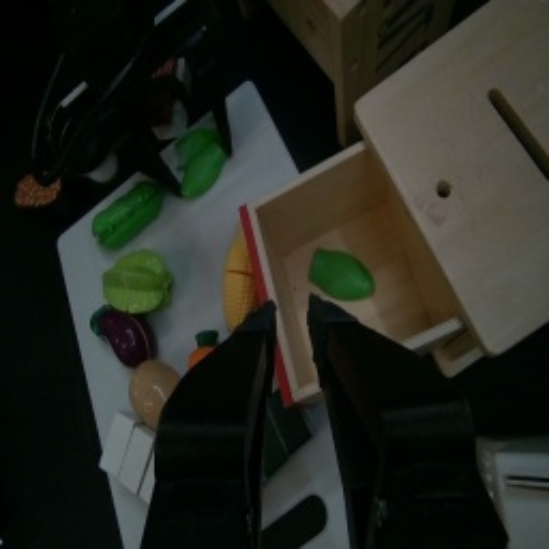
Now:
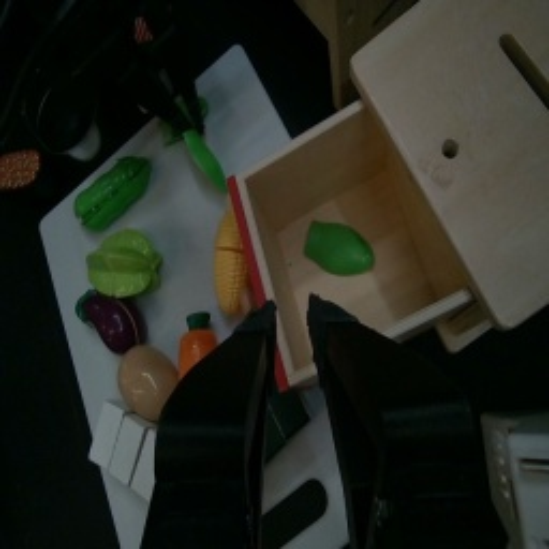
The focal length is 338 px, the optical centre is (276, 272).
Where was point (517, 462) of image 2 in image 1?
[503, 478]
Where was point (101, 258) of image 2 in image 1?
[117, 275]
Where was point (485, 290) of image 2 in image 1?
[474, 319]
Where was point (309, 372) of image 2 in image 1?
[313, 389]
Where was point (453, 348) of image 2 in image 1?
[448, 373]
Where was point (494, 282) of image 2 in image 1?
[482, 311]
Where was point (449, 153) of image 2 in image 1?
[442, 193]
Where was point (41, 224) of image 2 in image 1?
[59, 241]
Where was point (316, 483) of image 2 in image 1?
[316, 499]
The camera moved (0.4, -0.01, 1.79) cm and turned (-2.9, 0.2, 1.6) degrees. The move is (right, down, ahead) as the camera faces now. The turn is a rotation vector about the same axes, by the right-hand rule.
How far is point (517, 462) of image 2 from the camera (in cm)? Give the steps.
Same point in image 1: (503, 478)
Lens distortion: small, but non-square pixels can throw off triangulation
Depth by eye ≈ 15.8 cm
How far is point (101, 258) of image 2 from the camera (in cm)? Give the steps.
Same point in image 1: (117, 275)
Lens distortion: small
Without the rotation = (117, 275) rotated by (2.9, -0.2, -1.6) degrees = (115, 262)
Disparity in x = 115 − 101 = 14 px
Pixels from centre = 115 − 276 = -161 px
Depth = (focal length × move right − pixels from centre × move ahead) ÷ disparity = (338 × 0.4 − (-161) × 1.79) ÷ 14 = (135.2 − (-288.19)) ÷ 14 = 423.39 ÷ 14 = 30.2 cm
